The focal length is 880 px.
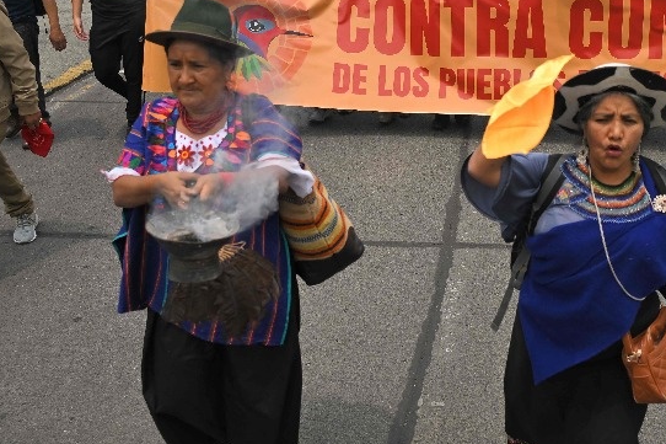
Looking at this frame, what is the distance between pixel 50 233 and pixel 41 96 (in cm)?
214

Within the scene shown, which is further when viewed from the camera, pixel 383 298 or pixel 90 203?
pixel 90 203

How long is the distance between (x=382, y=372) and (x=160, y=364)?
1.25 meters

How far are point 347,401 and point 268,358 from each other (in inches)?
36.2

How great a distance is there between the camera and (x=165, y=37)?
2.53 m

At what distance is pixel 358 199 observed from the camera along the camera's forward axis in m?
5.85

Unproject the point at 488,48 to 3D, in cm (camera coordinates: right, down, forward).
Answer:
(119, -133, 663)

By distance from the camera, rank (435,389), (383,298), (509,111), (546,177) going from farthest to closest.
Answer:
(383,298) → (435,389) → (546,177) → (509,111)

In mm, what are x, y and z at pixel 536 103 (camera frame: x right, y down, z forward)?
(492, -285, 2090)

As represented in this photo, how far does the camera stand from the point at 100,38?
6723 mm

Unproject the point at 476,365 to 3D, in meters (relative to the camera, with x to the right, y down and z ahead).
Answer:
(0.64, 0.64, 3.94)

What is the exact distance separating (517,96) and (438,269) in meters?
2.82

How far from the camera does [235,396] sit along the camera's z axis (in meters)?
3.02

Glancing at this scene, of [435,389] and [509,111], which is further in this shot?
[435,389]

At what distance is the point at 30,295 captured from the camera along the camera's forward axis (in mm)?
4802

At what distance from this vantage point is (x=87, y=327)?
14.6 ft

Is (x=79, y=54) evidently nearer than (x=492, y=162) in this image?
No

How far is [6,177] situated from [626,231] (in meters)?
3.81

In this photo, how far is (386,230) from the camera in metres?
5.37

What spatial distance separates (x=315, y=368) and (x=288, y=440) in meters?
0.89

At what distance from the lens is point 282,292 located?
9.19 ft

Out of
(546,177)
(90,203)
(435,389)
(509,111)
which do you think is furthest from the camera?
(90,203)

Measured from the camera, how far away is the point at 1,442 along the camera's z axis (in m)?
3.68
